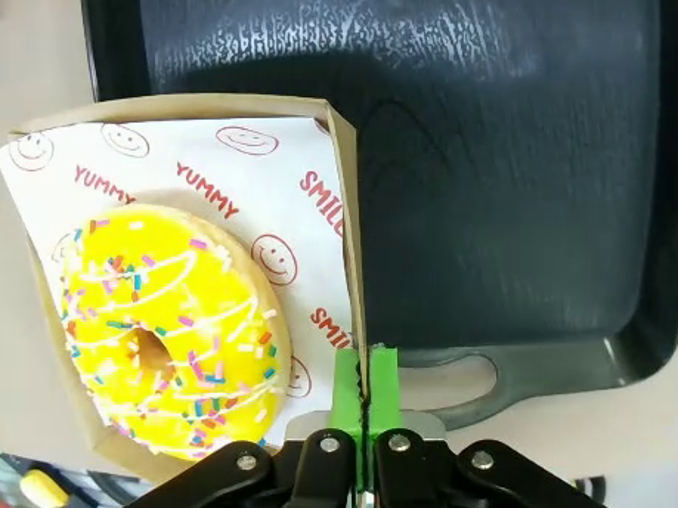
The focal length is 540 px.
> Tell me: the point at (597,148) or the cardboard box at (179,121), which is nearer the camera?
the cardboard box at (179,121)
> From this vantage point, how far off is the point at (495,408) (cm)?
27.4 cm
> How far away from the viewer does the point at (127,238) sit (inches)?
5.6 in
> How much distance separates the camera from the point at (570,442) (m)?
0.318 m
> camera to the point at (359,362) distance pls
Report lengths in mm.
138 mm
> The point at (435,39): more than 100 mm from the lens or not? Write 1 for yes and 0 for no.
1
